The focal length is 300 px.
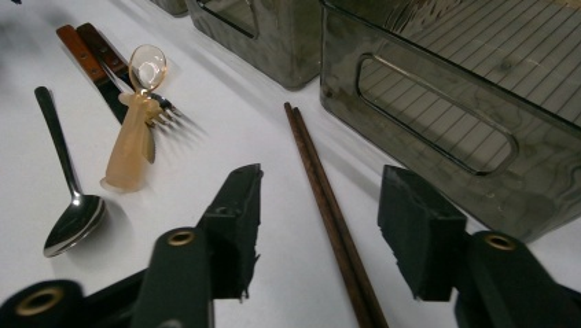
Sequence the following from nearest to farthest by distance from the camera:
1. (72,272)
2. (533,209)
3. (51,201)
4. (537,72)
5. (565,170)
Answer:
(565,170)
(533,209)
(72,272)
(51,201)
(537,72)

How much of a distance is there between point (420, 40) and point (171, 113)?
0.696ft

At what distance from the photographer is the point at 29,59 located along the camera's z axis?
290 millimetres

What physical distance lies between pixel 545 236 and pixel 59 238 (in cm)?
25.9

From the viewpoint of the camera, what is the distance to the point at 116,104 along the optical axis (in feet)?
0.773

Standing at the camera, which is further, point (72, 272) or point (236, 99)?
point (236, 99)

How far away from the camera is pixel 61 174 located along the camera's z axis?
0.205 meters

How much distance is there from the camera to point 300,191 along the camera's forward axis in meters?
0.181

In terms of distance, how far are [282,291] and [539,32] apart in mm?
285

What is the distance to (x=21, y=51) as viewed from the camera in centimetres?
30.0

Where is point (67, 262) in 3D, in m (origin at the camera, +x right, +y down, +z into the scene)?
(-0.127, 0.057, 0.169)

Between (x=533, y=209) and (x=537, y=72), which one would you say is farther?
(x=537, y=72)

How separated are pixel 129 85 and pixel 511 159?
264mm

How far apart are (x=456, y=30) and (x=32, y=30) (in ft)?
1.397

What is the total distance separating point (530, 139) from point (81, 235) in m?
0.217

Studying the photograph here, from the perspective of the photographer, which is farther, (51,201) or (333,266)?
(51,201)

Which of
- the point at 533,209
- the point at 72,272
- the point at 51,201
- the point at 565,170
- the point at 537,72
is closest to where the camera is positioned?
the point at 565,170

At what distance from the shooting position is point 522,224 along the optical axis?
0.140 m

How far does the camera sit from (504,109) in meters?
0.115

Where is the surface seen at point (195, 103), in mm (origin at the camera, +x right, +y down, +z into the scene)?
(-74, -47, 233)

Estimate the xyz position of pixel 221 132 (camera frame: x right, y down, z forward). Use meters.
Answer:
(-0.049, -0.023, 0.214)

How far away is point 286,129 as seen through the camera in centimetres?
21.0

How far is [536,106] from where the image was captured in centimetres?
10.8
